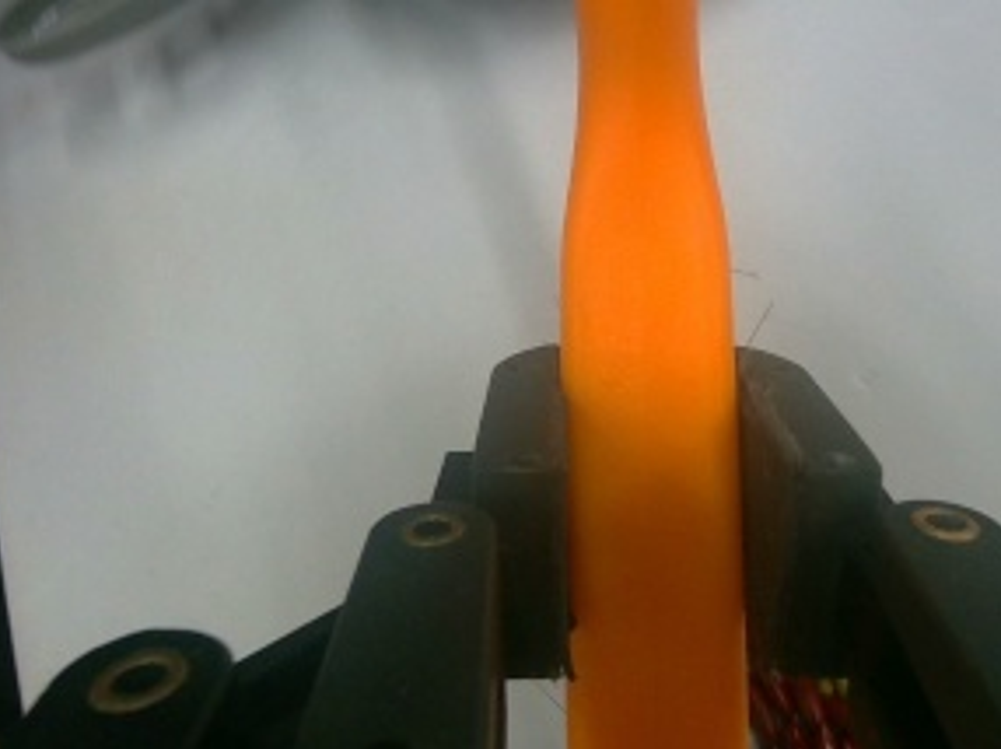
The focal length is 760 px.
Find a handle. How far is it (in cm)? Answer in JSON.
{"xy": [649, 351], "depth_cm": 8.6}
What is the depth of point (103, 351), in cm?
23.6
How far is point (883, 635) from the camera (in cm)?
7.3
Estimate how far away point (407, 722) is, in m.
0.051
